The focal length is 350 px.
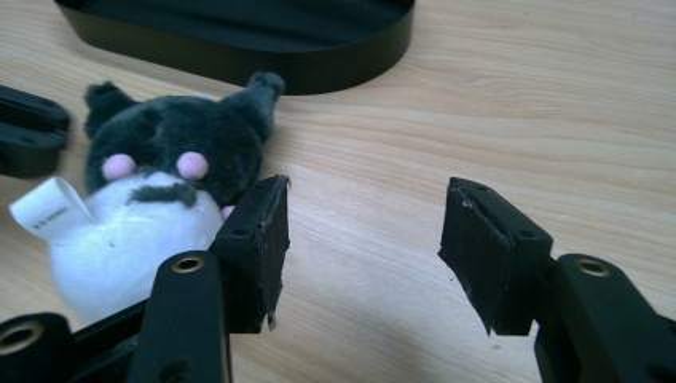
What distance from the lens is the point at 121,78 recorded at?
0.783 feet

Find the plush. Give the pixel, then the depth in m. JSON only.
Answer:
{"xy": [160, 184], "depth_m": 0.116}

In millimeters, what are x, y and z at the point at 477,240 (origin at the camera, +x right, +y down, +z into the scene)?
(34, 12, 83)

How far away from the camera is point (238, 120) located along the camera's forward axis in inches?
6.02

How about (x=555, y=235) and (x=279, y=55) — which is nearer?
(x=555, y=235)

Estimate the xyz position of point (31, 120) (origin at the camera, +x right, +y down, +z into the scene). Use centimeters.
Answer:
(-13.2, -3.1, 14.9)

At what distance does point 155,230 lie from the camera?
0.103 m

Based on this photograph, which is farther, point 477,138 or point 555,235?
point 477,138

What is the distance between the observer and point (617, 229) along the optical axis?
0.495 feet

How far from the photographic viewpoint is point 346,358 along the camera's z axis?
0.408 feet

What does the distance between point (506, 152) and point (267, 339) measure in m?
0.147

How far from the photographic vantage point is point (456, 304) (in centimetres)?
13.4

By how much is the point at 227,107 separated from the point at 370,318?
0.109 m

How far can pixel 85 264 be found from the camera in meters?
0.096

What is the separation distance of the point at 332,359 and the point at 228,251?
7.5 cm

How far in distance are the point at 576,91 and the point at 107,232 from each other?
0.813ft

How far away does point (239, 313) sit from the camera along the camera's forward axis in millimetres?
74

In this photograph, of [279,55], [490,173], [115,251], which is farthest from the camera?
[279,55]
